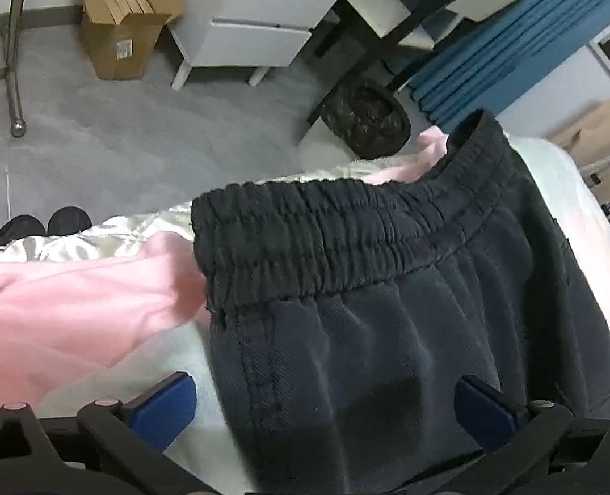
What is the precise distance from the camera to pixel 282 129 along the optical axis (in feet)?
4.456

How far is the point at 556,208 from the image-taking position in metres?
0.560

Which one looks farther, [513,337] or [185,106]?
[185,106]

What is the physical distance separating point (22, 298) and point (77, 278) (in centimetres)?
3.3

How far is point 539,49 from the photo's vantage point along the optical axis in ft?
4.932

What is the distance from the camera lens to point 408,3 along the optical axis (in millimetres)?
1734

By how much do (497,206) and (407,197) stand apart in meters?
0.117

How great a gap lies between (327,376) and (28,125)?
3.560ft

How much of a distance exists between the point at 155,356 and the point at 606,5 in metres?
2.026

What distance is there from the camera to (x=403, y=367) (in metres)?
0.182

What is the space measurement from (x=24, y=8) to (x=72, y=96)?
0.382 meters

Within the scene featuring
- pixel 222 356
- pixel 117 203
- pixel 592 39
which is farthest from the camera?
pixel 592 39

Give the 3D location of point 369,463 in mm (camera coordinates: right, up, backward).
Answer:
(27, -94, -167)

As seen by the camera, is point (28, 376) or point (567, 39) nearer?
point (28, 376)

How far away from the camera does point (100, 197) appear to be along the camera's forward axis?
3.035ft

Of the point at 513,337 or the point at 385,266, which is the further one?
the point at 513,337

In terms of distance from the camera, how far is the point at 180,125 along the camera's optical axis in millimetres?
1148

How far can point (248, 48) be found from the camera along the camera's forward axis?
1.139 metres

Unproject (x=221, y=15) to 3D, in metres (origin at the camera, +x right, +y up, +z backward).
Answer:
(-0.221, 0.599, -0.961)

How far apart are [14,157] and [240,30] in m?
0.674

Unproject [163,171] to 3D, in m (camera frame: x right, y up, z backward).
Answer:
(-0.367, 0.200, -1.051)

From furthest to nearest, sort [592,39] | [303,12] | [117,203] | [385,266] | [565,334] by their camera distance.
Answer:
[592,39]
[303,12]
[117,203]
[565,334]
[385,266]

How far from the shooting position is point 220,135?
47.54 inches
